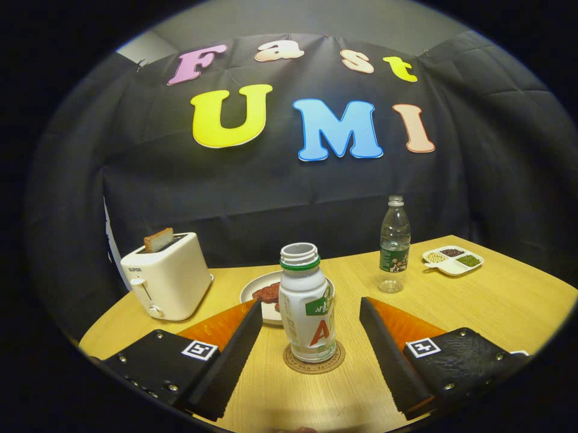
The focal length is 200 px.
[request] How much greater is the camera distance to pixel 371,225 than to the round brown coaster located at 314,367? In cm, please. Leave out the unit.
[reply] 49.7
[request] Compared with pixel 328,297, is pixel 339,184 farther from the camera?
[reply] Yes
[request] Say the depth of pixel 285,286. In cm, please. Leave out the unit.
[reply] 16.0
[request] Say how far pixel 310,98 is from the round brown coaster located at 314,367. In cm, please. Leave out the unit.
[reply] 87.1
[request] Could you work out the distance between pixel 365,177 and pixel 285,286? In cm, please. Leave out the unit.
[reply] 62.2
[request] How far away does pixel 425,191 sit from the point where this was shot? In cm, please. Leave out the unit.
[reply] 69.3
